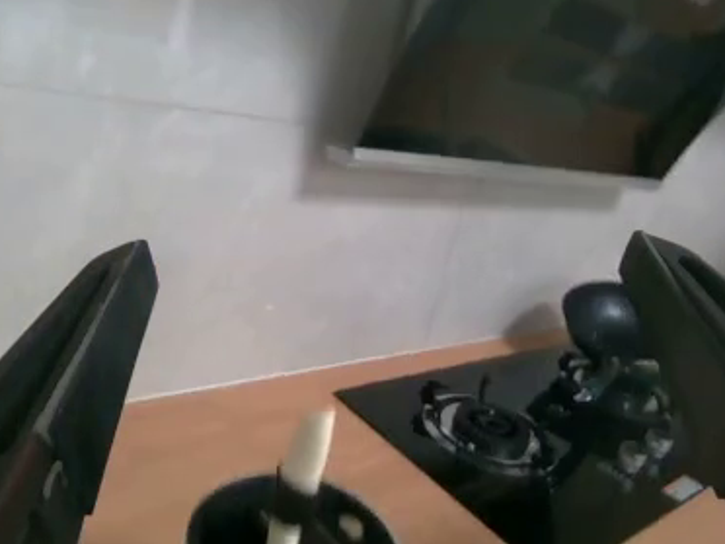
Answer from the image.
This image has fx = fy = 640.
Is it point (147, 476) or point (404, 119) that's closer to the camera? Pretty sure it's point (147, 476).
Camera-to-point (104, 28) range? The camera is 686 millimetres from point (104, 28).
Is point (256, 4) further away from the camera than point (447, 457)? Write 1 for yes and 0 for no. 0
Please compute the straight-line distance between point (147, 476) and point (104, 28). roughly 505 millimetres
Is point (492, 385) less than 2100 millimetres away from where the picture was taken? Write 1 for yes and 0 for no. 1
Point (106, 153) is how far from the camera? Somewhere near 741 millimetres.
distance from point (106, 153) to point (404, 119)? About 375 millimetres.
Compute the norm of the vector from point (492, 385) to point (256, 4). The distance is about 776 millimetres.
